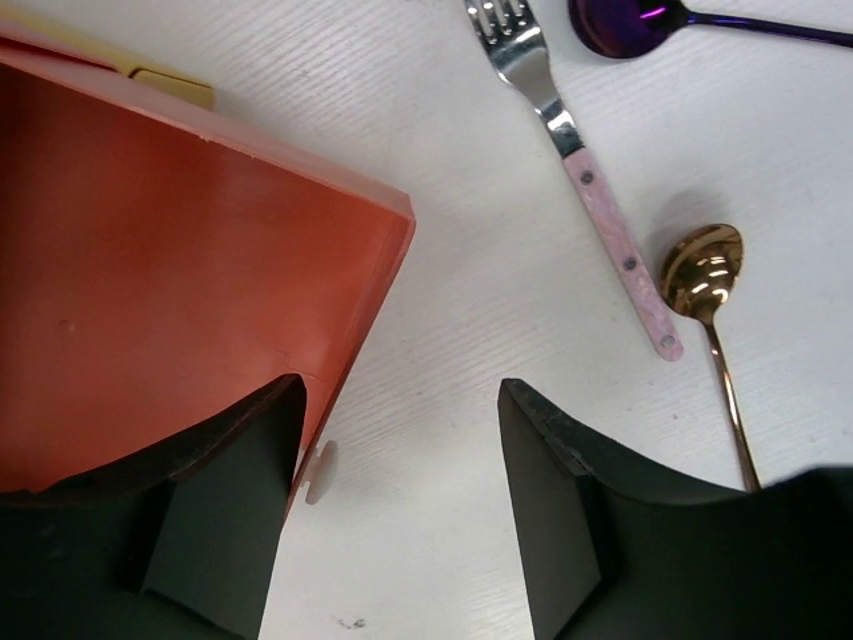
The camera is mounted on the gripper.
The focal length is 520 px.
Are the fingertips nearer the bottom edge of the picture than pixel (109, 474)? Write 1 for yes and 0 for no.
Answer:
0
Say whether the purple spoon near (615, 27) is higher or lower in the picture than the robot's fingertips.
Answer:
higher
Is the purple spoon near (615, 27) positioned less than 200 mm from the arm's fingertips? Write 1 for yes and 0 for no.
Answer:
1
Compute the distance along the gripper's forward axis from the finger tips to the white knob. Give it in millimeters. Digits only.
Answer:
42
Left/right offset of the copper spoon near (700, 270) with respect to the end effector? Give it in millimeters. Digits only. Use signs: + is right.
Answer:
127
